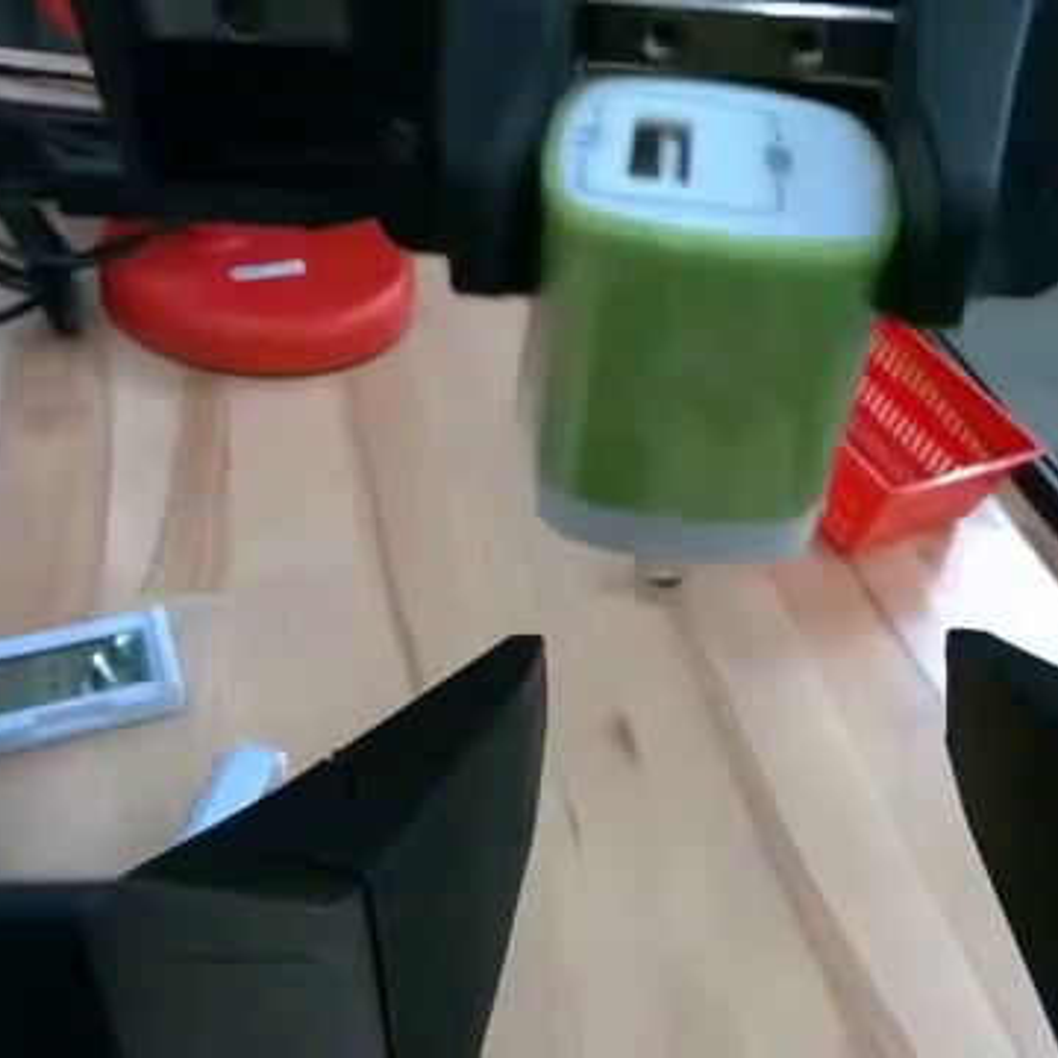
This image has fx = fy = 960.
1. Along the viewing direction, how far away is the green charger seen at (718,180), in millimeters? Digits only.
71
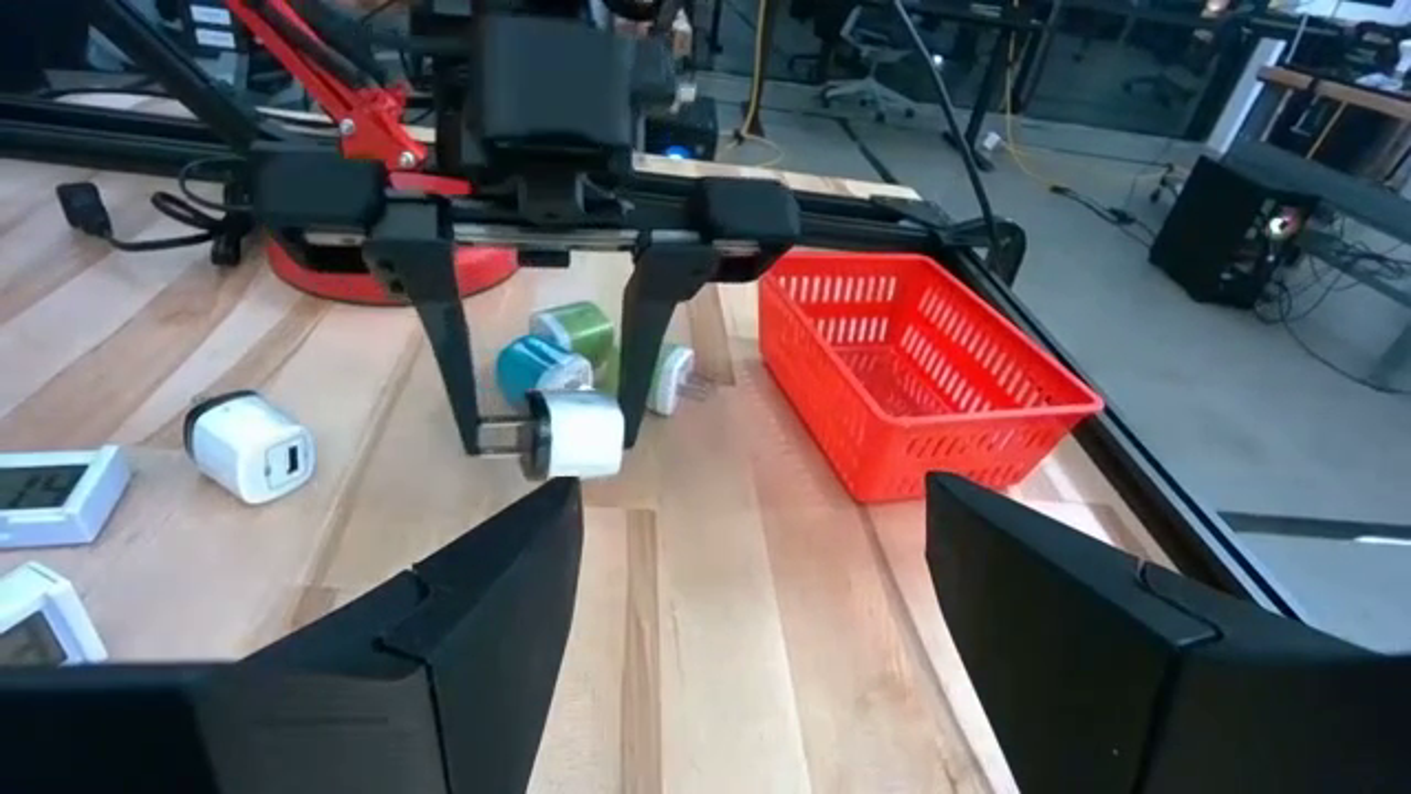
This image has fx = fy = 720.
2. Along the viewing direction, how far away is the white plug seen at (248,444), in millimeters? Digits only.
253
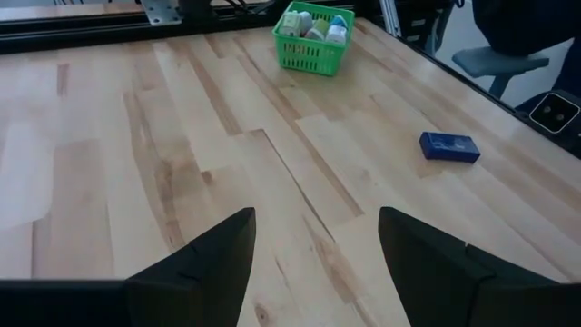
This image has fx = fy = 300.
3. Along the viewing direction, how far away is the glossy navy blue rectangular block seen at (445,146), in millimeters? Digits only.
346
